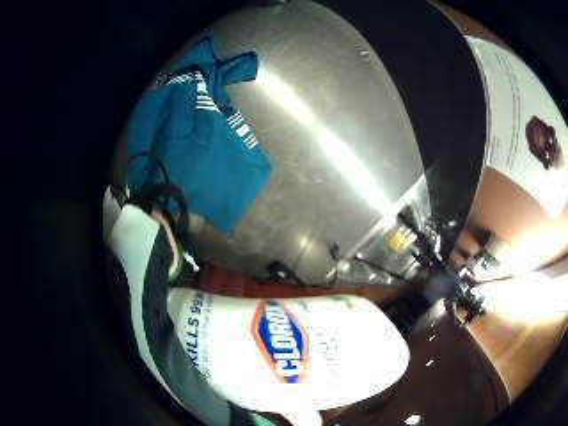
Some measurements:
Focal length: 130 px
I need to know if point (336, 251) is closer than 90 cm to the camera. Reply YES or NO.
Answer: YES
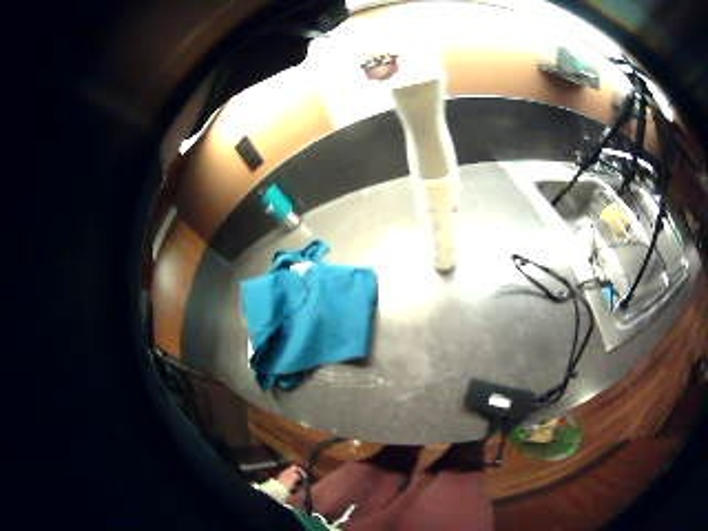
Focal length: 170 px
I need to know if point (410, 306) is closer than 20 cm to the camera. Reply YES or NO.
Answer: NO
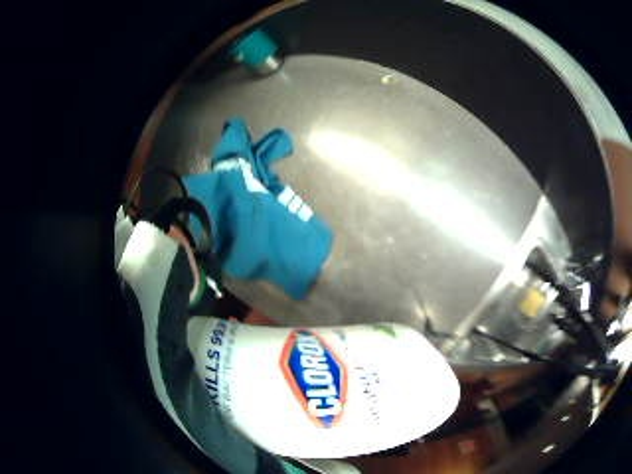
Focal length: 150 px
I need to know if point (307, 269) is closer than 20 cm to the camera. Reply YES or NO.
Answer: NO
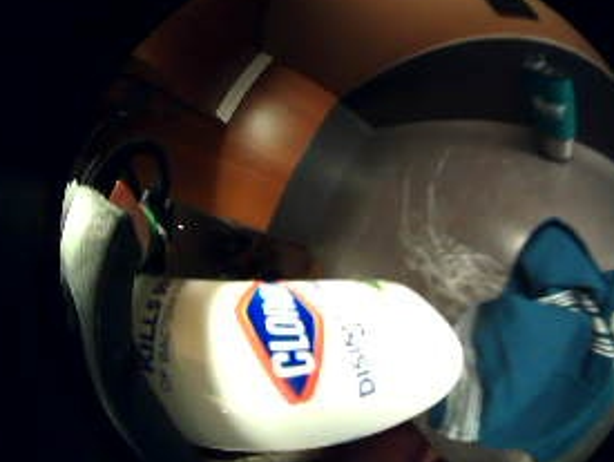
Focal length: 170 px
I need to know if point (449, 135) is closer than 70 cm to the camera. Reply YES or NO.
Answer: YES
